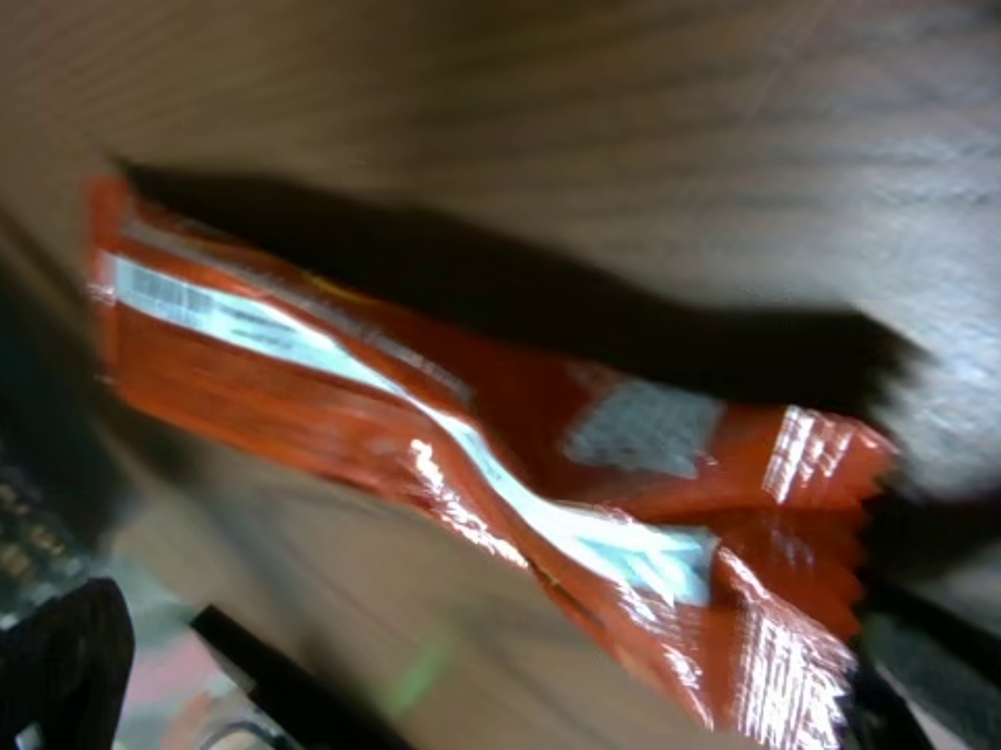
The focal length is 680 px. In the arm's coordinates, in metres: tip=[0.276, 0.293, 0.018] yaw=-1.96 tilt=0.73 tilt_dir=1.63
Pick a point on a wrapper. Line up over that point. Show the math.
Wrapper: at (666, 498)
Spot straight below the gripper: (521, 542)
Gap right in the picture ≈ 0.017 m
Gap up in the picture ≈ 0.019 m
Picture right, in the arm's axes = (cos(yaw), sin(yaw)) = (cos(-1.96), sin(-1.96)) = (-0.379, -0.925)
Picture up, in the arm's axes = (-sin(yaw), cos(yaw)) = (0.925, -0.379)
Move = gap right × picture right + gap up × picture up = 0.017 × (-0.379, -0.925) + 0.019 × (0.925, -0.379) = (0.011, -0.023) m
Target = tip + move = (0.276, 0.293) + (0.011, -0.023) = (0.287, 0.270) m
Length of the move = √(0.011² + (-0.023)²) = 0.025 m
Lined up before moving (within 0.02 m)? 0.025 ≥ 0.02, so no
